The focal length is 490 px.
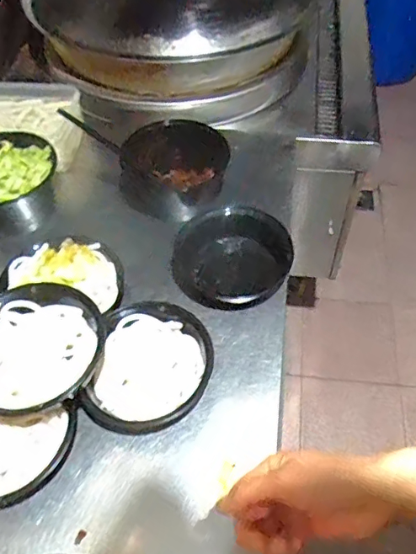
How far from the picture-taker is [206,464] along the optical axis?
59.2 cm

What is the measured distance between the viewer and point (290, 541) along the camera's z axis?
1.215ft

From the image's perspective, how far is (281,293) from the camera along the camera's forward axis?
2.416 ft

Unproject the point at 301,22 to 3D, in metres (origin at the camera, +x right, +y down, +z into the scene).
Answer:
(0.224, -0.609, 1.196)

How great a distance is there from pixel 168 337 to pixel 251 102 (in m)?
0.63

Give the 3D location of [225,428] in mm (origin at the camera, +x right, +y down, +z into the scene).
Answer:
(22, 193, 620)

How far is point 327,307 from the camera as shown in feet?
6.02

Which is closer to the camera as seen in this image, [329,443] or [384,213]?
[329,443]

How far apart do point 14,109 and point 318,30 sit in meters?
0.80

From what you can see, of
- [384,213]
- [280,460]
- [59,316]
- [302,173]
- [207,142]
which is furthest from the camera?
[384,213]

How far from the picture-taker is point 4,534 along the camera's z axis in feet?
1.83

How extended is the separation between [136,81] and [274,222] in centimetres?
50.6

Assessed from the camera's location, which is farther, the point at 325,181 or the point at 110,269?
the point at 325,181

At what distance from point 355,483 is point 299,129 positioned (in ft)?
2.92

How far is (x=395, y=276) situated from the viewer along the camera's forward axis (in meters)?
2.04

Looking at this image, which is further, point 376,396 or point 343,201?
point 376,396

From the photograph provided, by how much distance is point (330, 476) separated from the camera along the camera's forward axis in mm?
351

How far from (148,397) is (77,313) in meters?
0.14

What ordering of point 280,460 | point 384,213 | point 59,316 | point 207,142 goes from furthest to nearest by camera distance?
point 384,213
point 207,142
point 59,316
point 280,460

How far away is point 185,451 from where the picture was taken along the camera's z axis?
605 millimetres

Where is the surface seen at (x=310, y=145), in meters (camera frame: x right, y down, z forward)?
(0.207, -0.265, 0.994)

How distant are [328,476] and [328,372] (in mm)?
1272

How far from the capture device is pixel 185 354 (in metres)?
0.64
